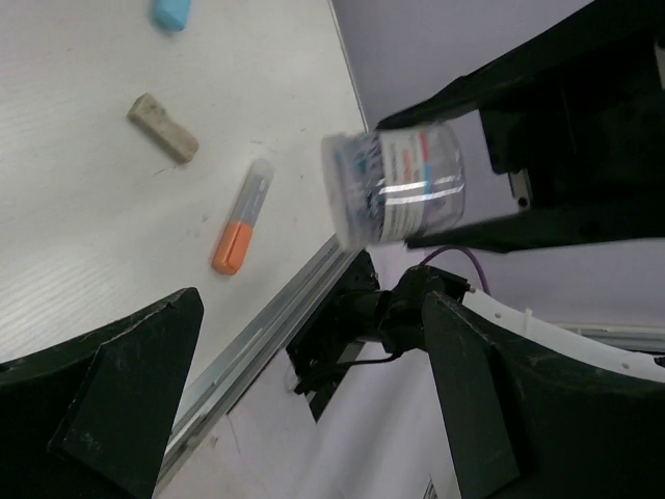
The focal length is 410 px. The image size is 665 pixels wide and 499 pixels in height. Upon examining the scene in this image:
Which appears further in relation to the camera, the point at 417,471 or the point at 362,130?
the point at 417,471

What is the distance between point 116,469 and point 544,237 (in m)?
0.19

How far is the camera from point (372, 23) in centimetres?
57.3

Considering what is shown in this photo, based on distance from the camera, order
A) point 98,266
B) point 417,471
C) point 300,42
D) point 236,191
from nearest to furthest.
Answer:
1. point 98,266
2. point 236,191
3. point 300,42
4. point 417,471

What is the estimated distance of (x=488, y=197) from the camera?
0.65 meters

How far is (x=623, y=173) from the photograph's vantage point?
7.37 inches

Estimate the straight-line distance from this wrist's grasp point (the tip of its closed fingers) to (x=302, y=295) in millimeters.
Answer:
305

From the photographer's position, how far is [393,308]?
42.2 centimetres

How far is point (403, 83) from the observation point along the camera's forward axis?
0.61m

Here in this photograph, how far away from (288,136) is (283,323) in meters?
0.20

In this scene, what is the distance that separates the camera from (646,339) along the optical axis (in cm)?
60.9

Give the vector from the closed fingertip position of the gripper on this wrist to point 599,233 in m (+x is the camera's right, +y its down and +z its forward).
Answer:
(0.129, -0.026, 0.032)

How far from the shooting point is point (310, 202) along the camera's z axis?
47.1 cm

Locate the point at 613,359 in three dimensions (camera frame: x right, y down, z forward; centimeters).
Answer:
(27.1, 9.9, 37.9)

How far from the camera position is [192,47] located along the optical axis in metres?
0.34

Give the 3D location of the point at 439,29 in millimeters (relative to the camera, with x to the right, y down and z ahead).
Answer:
(154, -302, 545)

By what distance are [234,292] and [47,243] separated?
0.16 m

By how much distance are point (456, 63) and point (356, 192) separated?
471mm

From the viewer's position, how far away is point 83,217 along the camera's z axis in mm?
261

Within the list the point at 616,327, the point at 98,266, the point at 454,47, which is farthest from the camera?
the point at 616,327

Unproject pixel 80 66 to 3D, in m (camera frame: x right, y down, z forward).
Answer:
(-0.159, -0.122, 0.262)

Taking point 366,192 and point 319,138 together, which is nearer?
point 366,192

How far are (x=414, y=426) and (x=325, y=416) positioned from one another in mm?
291

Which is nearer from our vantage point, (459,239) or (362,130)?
(459,239)

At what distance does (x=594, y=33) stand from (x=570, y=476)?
7.08 inches

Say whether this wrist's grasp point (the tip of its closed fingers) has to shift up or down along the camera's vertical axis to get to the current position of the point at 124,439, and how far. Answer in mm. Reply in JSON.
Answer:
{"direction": "down", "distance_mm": 28}

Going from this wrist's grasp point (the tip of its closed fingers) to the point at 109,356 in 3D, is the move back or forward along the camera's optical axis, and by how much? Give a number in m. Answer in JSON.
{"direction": "back", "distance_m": 0.059}
